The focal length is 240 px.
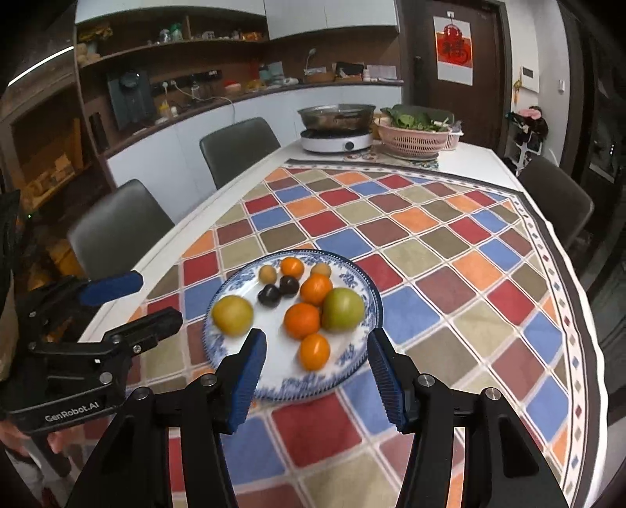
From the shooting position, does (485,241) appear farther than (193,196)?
No

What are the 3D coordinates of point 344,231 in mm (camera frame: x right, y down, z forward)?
(47, -64, 406)

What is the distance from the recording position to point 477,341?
0.23 meters

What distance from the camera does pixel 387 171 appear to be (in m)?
0.58

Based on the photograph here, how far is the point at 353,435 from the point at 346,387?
5.2 centimetres

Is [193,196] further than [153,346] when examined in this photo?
Yes

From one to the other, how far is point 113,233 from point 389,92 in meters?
1.89

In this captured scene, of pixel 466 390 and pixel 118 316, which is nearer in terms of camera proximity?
pixel 466 390

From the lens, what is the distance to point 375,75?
146.0cm

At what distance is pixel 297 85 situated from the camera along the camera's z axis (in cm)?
154.7

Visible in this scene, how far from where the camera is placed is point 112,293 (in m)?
0.14

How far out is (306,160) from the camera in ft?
2.31

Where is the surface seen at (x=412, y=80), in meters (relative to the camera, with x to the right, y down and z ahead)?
(0.828, -1.636, 1.489)

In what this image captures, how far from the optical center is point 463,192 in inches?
18.96

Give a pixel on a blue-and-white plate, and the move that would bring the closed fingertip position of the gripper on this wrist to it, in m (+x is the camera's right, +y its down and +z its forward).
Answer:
(290, 387), offset (-0.027, 0.079, 0.087)

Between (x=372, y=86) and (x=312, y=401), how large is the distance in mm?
1950

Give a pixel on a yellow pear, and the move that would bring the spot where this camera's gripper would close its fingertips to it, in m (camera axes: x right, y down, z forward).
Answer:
(232, 315), offset (-0.094, 0.015, 0.122)

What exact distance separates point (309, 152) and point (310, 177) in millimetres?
242

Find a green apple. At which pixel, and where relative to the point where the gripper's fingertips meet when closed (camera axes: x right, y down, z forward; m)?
(342, 309), offset (0.025, 0.004, 0.111)

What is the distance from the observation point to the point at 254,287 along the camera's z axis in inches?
12.90
